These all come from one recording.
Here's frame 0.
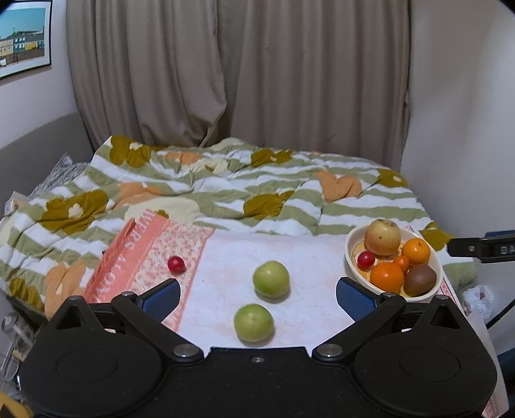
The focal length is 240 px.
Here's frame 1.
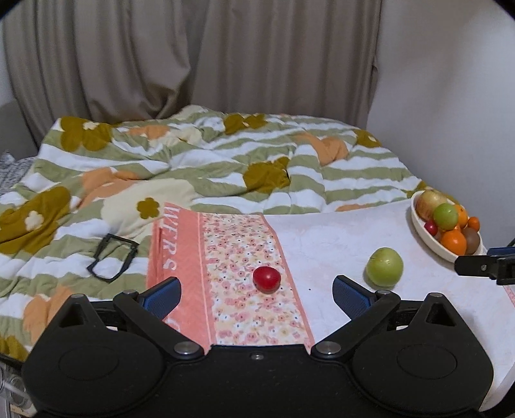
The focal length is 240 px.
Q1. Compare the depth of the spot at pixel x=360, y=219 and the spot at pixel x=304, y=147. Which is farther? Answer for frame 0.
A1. spot at pixel x=304, y=147

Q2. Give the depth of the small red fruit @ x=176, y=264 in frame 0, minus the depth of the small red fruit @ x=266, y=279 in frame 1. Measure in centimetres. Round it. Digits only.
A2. 10

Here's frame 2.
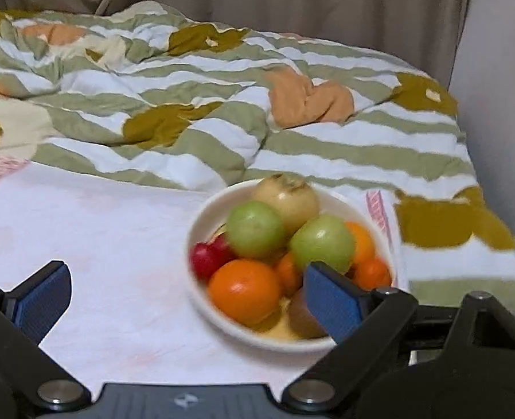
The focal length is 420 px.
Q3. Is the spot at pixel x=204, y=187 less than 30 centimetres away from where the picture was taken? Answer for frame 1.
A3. No.

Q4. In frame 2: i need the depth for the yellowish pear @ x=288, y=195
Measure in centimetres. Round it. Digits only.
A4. 40

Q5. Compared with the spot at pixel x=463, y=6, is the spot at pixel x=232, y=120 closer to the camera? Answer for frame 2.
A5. Yes.

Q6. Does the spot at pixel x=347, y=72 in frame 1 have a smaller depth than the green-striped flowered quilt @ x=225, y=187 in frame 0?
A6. No.

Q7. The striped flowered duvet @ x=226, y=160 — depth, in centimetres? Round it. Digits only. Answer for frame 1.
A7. 80

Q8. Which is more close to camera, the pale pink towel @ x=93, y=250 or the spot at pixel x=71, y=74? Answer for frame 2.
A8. pale pink towel @ x=93, y=250

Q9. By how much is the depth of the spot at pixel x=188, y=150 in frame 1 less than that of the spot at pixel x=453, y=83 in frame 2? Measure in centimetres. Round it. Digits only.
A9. 47

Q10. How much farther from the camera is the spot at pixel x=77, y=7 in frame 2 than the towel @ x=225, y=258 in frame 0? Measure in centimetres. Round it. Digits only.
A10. 88

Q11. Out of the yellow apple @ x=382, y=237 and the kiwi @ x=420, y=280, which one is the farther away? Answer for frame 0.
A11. yellow apple

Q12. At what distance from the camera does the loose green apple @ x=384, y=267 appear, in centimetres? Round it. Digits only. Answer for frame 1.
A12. 28

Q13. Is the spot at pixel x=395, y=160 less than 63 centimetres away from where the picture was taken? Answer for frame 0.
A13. No.

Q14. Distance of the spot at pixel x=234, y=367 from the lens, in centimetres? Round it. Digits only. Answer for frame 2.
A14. 34

